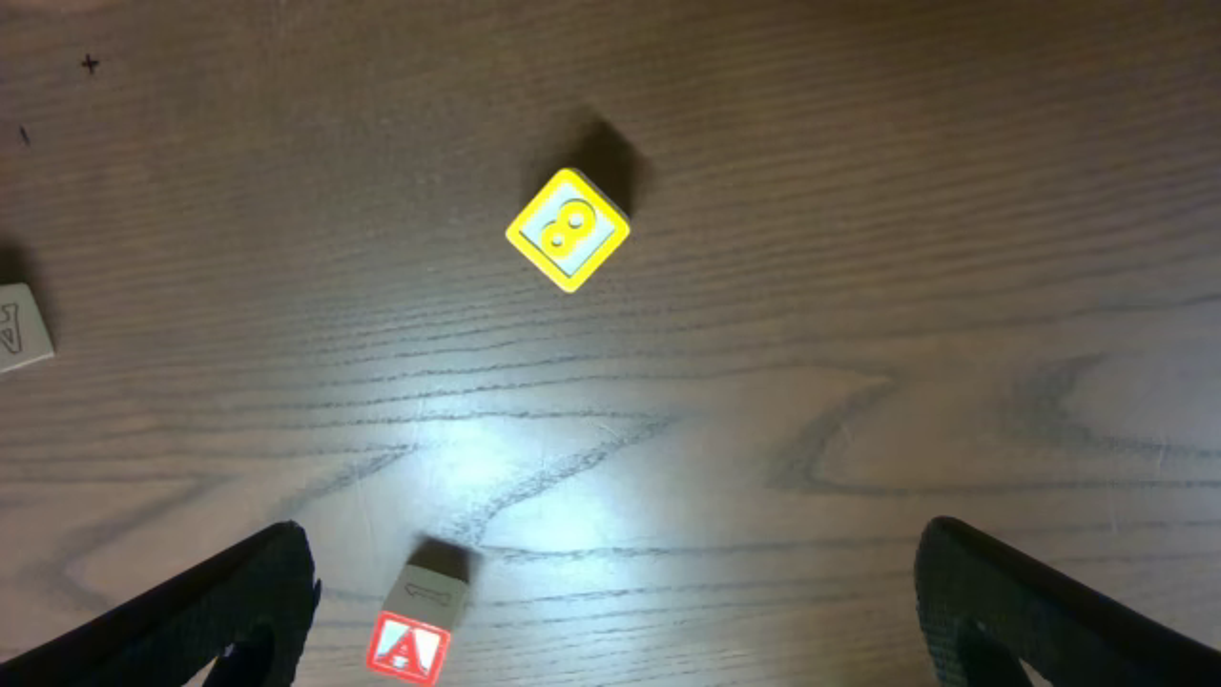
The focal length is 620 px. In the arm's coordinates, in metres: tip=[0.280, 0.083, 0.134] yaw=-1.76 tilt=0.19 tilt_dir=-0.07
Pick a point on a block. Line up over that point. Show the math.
Block: at (31, 353)
Where the gripper would land: (615, 340)
Offset right in the picture ≈ -0.226 m
Offset up in the picture ≈ -0.007 m
Picture right, in the arm's axes = (cos(yaw), sin(yaw)) = (cos(-1.76), sin(-1.76)) = (-0.188, -0.982)
Picture up, in the arm's axes = (-sin(yaw), cos(yaw)) = (0.982, -0.188)
Move = offset right × picture right + offset up × picture up = -0.226 × (-0.188, -0.982) + (-0.007) × (0.982, -0.188) = (0.036, 0.223) m
New position = tip + move = (0.280, 0.083) + (0.036, 0.223) = (0.316, 0.306) m
Distance to move = √(0.036² + 0.223²) = 0.226 m
Lined up before the move (within 0.02 m)? 0.226 ≥ 0.02, so no
